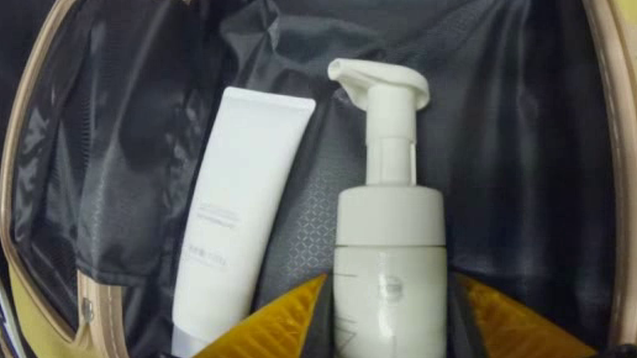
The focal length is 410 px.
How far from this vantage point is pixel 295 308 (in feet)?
0.401

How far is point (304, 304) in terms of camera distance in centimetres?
12.5

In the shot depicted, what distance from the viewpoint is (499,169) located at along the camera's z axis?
17.6 cm

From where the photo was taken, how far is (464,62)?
194 millimetres

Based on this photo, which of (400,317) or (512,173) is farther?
(512,173)

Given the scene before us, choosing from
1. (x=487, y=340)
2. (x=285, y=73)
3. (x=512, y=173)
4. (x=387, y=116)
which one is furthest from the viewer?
(x=285, y=73)

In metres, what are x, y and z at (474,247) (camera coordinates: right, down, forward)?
(0.070, 0.037, 0.174)

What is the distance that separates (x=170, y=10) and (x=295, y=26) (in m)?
0.080

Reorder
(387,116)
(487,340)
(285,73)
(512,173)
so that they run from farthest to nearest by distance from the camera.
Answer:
(285,73)
(512,173)
(387,116)
(487,340)

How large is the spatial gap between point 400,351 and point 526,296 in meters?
0.084

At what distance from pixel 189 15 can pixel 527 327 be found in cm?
22.6

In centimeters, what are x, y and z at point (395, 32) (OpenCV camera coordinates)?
(4.2, -9.3, 21.1)

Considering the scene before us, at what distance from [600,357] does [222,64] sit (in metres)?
0.245

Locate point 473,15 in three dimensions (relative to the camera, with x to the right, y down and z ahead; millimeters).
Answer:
(85, -103, 197)

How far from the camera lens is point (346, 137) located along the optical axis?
0.208 meters

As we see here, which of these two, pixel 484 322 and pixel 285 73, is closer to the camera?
pixel 484 322

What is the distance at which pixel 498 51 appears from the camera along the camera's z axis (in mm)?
187

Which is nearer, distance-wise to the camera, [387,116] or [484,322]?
[484,322]

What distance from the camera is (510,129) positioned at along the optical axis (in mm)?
177

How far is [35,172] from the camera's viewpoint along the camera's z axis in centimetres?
28.5

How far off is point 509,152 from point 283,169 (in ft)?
0.372

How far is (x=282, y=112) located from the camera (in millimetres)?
217

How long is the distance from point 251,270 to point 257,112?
0.096 m
